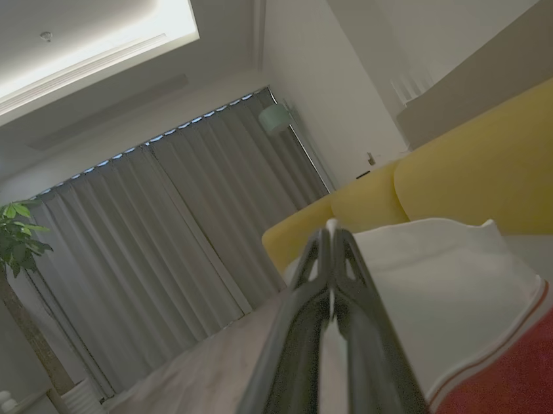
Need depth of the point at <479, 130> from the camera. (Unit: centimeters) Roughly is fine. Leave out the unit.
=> 87
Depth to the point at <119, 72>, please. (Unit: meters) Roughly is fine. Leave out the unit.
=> 2.73
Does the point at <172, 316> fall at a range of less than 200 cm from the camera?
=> no
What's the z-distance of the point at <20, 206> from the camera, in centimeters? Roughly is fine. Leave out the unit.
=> 277
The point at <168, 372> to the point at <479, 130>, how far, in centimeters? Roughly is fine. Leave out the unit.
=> 303
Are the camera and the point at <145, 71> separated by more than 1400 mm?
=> yes
